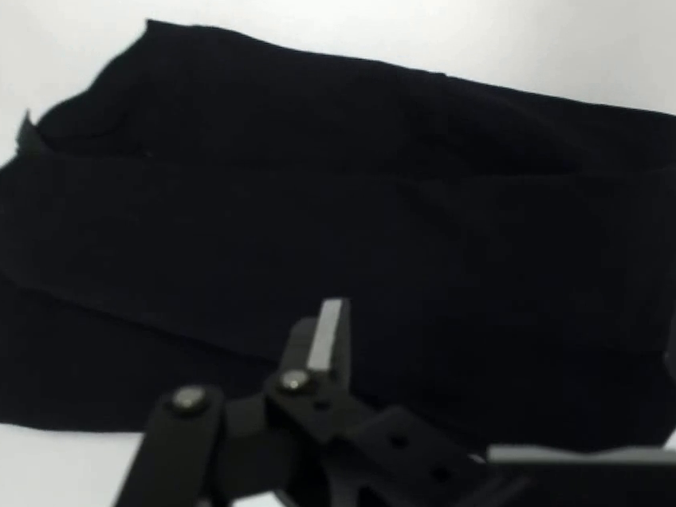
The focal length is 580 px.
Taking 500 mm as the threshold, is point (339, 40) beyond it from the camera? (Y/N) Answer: N
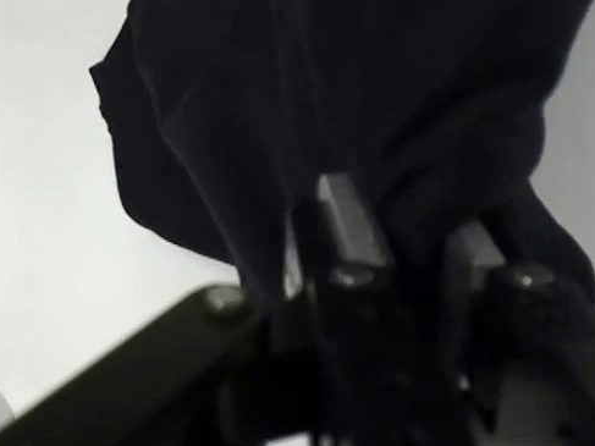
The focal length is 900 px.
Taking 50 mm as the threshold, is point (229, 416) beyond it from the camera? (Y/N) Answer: Y
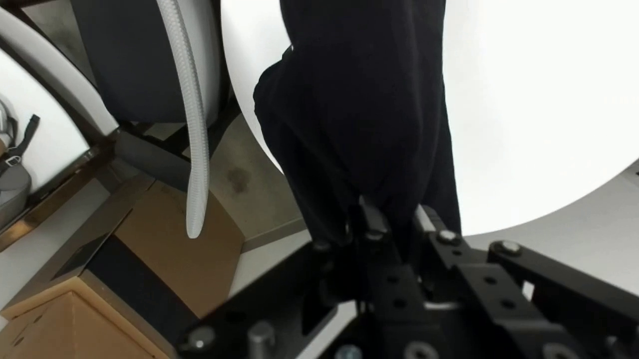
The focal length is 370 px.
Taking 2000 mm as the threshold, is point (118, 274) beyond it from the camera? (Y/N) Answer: N
